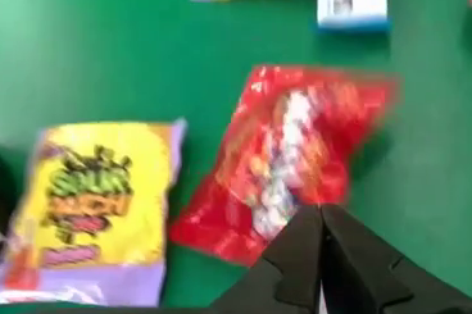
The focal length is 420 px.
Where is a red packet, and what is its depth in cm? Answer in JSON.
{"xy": [309, 112], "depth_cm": 14.8}
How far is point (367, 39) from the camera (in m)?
0.18
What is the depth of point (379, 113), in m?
0.15
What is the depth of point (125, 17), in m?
0.22
